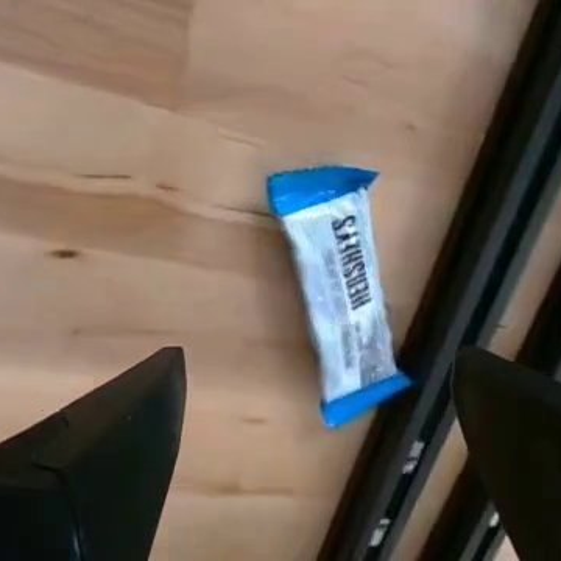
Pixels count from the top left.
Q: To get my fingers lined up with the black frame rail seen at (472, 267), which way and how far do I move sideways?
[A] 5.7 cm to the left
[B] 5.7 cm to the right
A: [B]
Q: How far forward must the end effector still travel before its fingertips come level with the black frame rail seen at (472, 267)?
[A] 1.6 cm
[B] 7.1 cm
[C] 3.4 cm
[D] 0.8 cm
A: [B]
